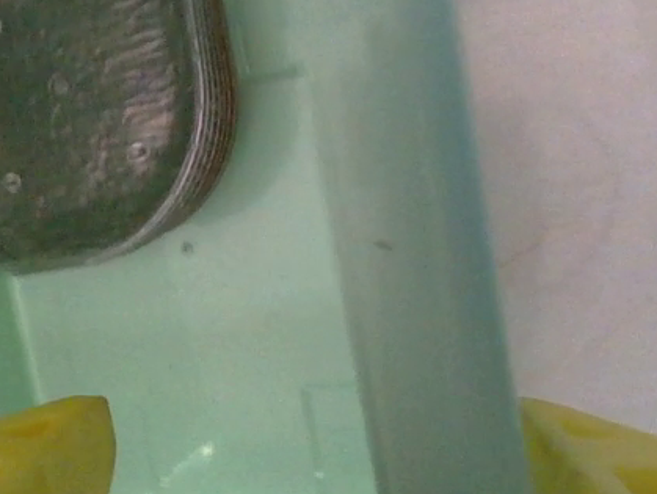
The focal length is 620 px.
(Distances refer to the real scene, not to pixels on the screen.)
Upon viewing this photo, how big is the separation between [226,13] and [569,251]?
165 mm

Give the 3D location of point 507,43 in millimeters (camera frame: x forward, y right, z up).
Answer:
(226, 66, 75)

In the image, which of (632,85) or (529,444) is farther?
(632,85)

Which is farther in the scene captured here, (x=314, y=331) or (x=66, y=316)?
(x=66, y=316)

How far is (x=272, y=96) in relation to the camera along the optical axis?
0.250 metres

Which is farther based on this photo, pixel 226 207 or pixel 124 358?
pixel 124 358

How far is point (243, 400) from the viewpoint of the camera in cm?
28.0

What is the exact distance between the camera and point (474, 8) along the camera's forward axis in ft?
0.744

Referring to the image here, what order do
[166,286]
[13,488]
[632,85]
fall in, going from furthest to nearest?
[166,286]
[632,85]
[13,488]

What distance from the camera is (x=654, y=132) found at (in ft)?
0.725

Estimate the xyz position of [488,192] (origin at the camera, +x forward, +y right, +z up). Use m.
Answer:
(0.238, 0.061, 0.021)

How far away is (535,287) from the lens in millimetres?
241

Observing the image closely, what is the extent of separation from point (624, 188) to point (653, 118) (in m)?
0.026

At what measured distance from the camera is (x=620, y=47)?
21.8 cm

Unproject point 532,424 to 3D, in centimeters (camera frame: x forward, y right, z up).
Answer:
(8.5, 2.7, -2.3)

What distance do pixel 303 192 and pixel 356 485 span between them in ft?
0.424

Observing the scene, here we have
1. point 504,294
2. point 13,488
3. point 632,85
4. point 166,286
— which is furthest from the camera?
point 166,286

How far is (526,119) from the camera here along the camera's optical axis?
23.0 cm

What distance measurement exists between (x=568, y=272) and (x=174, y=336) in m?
0.169

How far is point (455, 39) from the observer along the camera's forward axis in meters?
0.230

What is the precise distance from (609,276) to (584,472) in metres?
0.180

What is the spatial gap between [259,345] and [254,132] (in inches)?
3.65

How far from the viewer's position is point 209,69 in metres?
0.220
